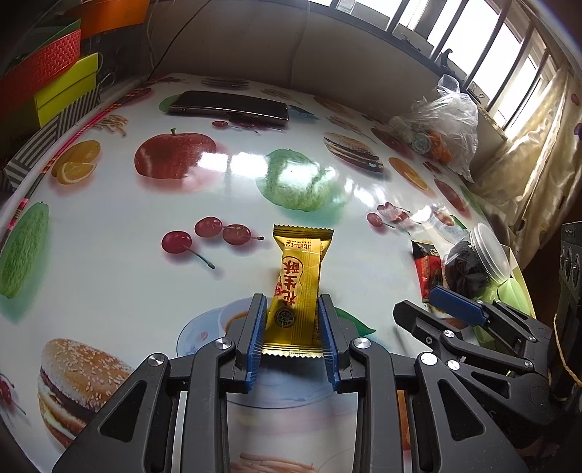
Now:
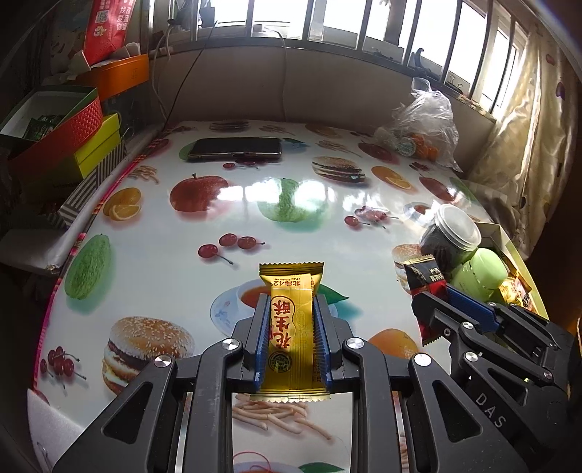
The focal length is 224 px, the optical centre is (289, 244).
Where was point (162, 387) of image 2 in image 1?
on the gripper
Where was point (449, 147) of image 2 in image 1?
[467, 154]
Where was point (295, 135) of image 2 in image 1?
[302, 104]
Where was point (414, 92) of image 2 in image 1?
[441, 89]
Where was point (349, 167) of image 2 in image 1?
[365, 152]
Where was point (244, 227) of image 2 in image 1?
[235, 209]
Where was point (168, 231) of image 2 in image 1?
[123, 205]
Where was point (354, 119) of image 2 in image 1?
[366, 103]
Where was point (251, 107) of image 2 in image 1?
[255, 67]
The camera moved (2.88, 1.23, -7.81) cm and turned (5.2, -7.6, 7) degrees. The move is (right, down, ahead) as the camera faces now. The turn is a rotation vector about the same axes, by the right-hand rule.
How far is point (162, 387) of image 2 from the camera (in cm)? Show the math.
Same point in image 1: it moves with the camera, so can't triangulate
Depth by eye ≈ 5.2 cm
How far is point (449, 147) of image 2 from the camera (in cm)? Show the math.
Same point in image 1: (467, 154)
Lens distortion: too large to triangulate
Depth by eye ≈ 38.5 cm
